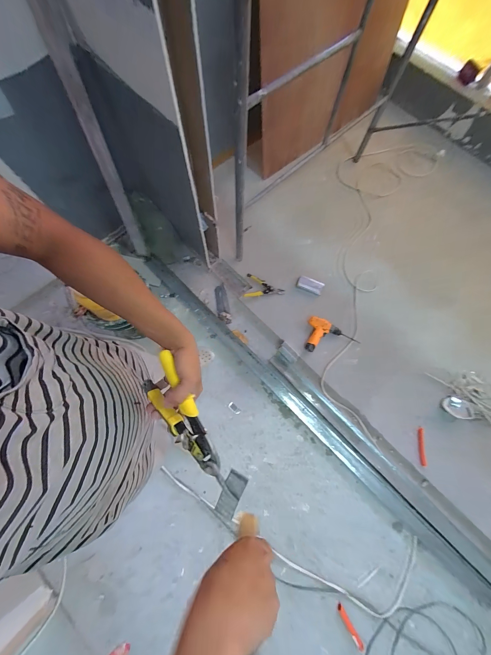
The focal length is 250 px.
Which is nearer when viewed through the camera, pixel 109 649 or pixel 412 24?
pixel 109 649

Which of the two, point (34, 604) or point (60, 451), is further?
point (34, 604)

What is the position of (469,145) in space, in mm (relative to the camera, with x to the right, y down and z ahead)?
(1569, -1273, 1722)

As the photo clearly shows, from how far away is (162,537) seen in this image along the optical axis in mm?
1113

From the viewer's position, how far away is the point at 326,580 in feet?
3.561

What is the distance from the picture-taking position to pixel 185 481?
118.3cm

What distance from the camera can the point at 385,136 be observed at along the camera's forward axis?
1646mm

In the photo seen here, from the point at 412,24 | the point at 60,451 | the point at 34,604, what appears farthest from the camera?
the point at 412,24

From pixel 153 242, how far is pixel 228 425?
1181 mm

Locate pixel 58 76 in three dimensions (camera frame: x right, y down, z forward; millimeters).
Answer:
(-701, -941, 925)

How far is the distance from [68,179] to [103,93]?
1.458 ft

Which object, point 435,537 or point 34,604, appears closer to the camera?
point 34,604

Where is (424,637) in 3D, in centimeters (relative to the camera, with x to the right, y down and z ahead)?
(73.9, 128.0, 101.6)

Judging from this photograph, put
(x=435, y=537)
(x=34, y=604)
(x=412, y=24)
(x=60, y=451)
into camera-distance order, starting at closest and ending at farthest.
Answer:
(x=60, y=451) < (x=34, y=604) < (x=435, y=537) < (x=412, y=24)

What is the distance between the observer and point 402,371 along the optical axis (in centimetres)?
135.1

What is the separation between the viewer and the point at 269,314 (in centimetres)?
143.9

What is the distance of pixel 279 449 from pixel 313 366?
46.0cm

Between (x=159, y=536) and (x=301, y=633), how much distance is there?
726mm

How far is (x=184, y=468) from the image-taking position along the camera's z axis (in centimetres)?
119.3

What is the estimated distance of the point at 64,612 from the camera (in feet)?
3.349

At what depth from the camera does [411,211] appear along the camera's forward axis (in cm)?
169.0

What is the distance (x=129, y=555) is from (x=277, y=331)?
4.096ft

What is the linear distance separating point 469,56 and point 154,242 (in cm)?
217.0
